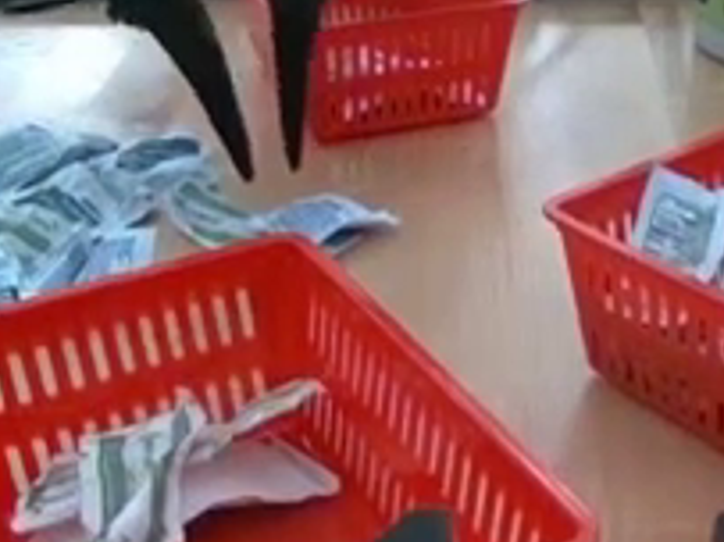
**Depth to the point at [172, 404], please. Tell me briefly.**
Looking through the camera, the point at [172, 404] is about 32.2 cm away.

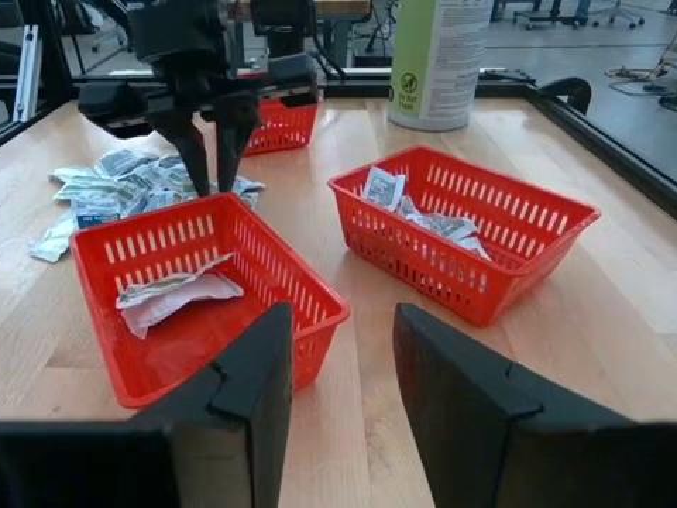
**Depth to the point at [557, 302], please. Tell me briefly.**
Looking through the camera, the point at [557, 302] is about 31.8 cm away.

